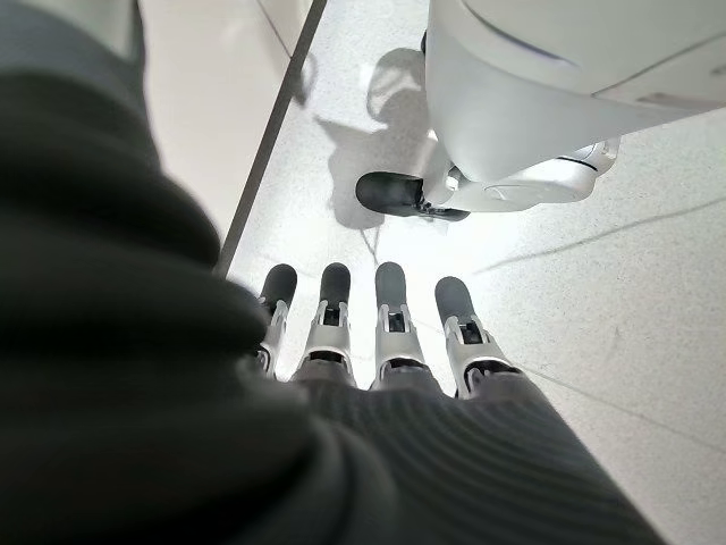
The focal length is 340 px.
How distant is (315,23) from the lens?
0.52 metres

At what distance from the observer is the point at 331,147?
0.53m

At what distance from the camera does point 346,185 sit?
0.53 meters

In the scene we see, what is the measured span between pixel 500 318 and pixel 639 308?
0.18 metres

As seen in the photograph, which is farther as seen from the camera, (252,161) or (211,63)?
(252,161)

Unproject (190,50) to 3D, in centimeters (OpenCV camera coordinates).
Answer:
(-12.7, -20.0, 30.0)

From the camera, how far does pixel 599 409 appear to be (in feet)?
1.55

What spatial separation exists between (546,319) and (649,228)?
0.18 meters

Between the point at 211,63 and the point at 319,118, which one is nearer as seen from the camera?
the point at 211,63

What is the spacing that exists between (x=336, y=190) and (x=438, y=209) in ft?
0.52

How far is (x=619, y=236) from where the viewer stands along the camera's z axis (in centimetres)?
45.5

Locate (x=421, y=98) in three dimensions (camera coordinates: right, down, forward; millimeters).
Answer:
(132, -265, 504)

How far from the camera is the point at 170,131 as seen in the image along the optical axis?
316 millimetres

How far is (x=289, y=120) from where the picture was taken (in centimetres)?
53.7

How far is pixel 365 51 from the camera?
0.51 m

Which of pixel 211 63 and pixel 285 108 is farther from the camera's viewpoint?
pixel 285 108

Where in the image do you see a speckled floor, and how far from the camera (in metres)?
(635, 295), 0.455 metres

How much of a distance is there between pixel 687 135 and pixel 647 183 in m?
0.08
